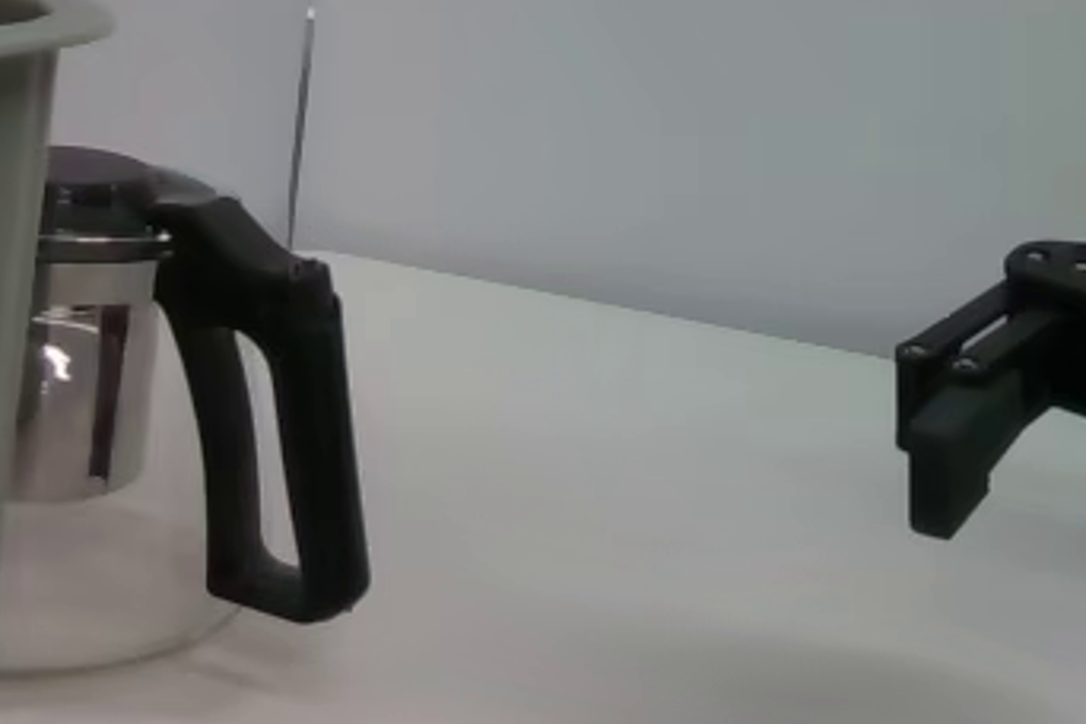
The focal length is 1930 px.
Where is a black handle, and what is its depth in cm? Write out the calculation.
Location: (230, 284)
Endpoints: (231, 201), (305, 620)
Apparent size = sqrt((305 - 231)^2 + (620 - 201)^2) = 425 px
Actual size ≈ 10.8 cm
Distance = focal length * actual size / apparent size = 1930 * 10.8 / 425 = 49.0 cm
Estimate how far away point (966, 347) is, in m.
0.41
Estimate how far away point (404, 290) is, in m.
0.88
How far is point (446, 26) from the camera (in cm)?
89.8
